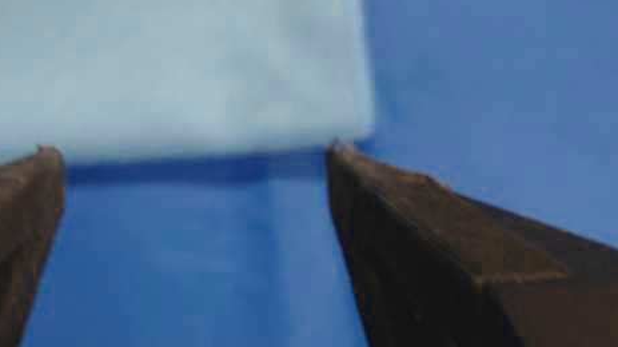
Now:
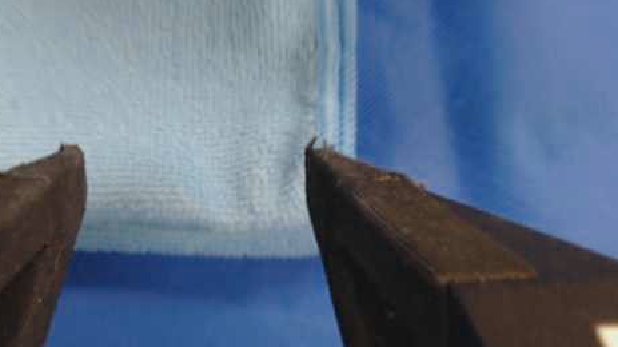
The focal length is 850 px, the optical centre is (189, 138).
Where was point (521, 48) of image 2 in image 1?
[363, 48]
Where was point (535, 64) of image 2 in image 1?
[374, 62]
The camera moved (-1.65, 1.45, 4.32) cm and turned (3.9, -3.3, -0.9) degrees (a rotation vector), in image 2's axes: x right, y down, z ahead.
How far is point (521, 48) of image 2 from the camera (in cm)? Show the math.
Match in image 1: (363, 48)
Lens distortion: small
Without the rotation = (363, 48) rotated by (-3.9, 3.3, 0.9) degrees = (415, 109)
Disparity in x = 415 − 521 = -106 px
Pixels from centre = 415 − 189 = 226 px
Depth = (focal length × move right − pixels from centre × move ahead) ÷ disparity = (850 × (-1.65) − 226 × 4.32) ÷ (-106) = (-1402.5 − 976.32) ÷ (-106) = -2378.82 ÷ (-106) = 22.4 cm
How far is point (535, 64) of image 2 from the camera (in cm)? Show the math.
Match in image 1: (374, 62)
Lens distortion: small
Without the rotation = (374, 62) rotated by (-3.9, 3.3, 0.9) degrees = (426, 123)
Disparity in x = 426 − 535 = -109 px
Pixels from centre = 426 − 189 = 237 px
Depth = (focal length × move right − pixels from centre × move ahead) ÷ disparity = (850 × (-1.65) − 237 × 4.32) ÷ (-109) = (-1402.5 − 1023.84) ÷ (-109) = -2426.34 ÷ (-109) = 22.3 cm
